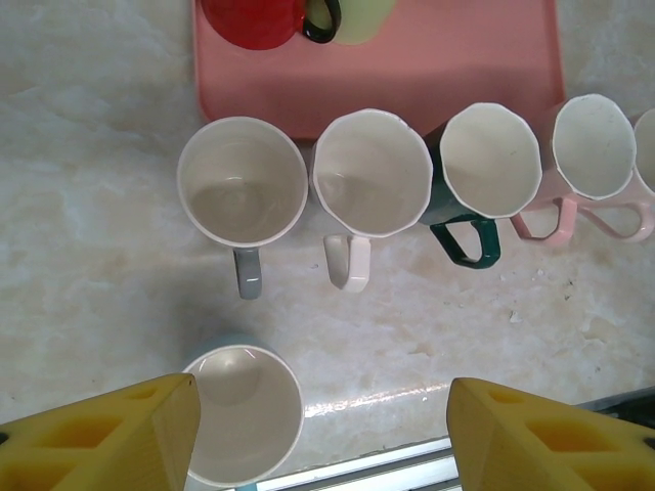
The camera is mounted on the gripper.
If the teal mug @ (483, 150) started tipping sideways toward the thick handle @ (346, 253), which side of the teal mug @ (483, 150), right or left as the camera sees it, would need a brace? Answer: left
Suppose the teal mug @ (483, 150) gets carried past the thick handle to its far side. Would it go right or left across the image? Answer: left
